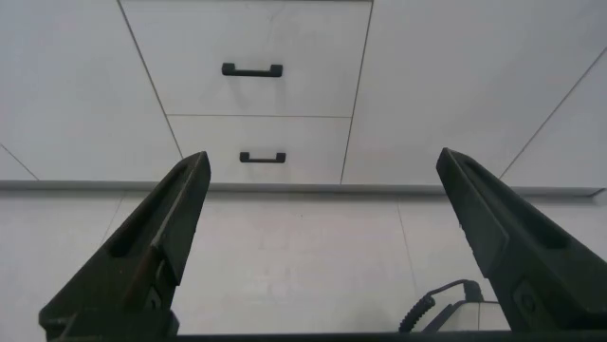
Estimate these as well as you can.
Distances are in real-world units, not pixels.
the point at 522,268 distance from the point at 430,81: 505mm
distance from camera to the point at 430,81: 525mm
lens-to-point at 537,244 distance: 80mm
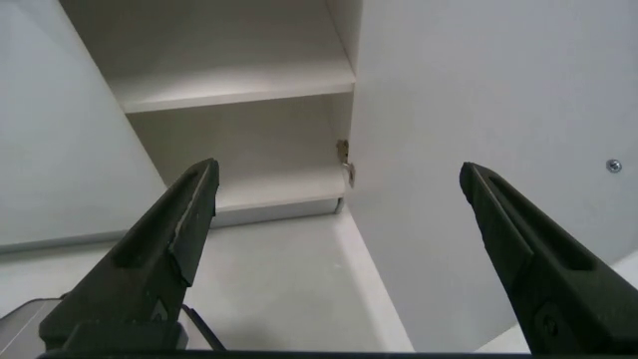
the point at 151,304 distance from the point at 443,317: 405mm
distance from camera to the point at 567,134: 193mm
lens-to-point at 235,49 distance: 572mm
